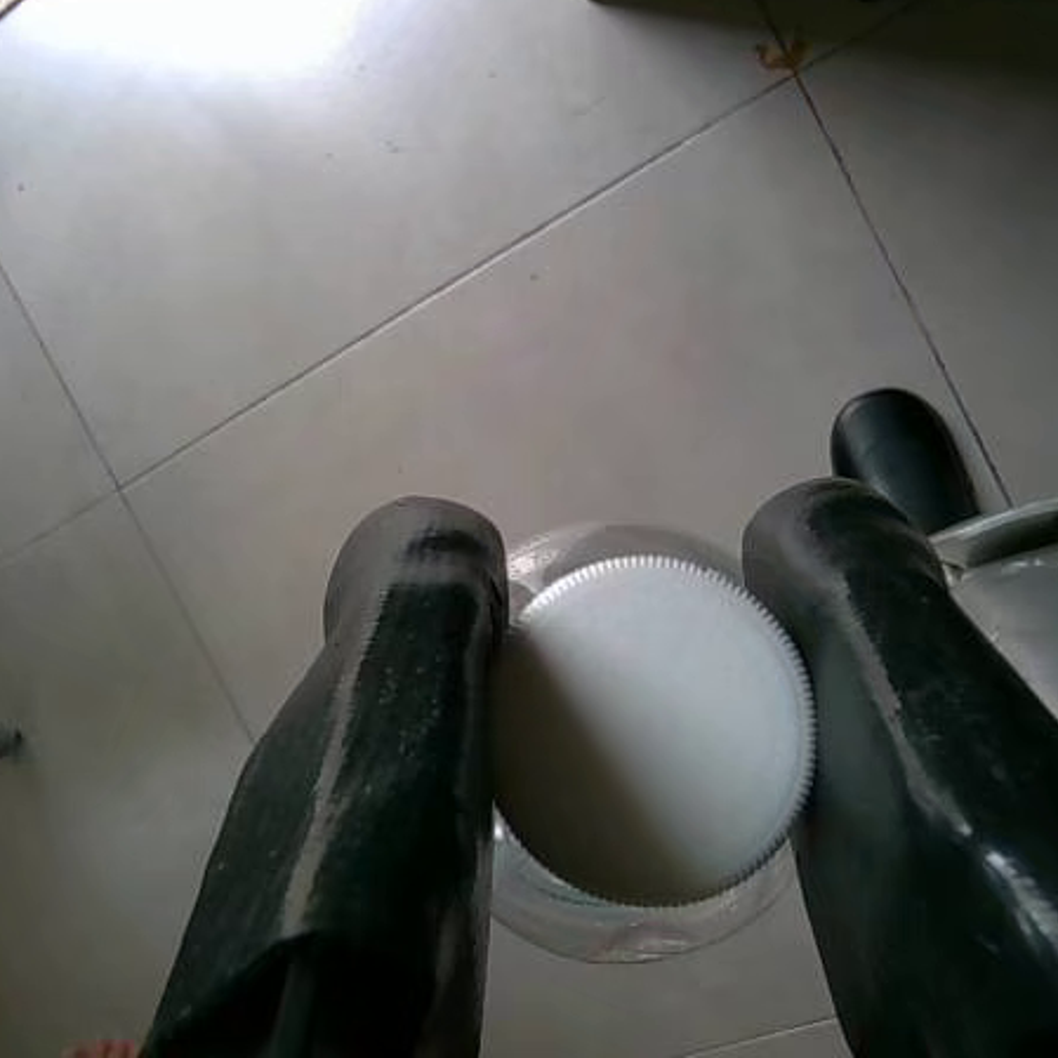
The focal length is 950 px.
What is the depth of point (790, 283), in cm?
59.5
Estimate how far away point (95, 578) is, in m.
0.79
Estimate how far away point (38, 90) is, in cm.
71.3
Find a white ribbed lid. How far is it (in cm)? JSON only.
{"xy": [651, 698], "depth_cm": 7.7}
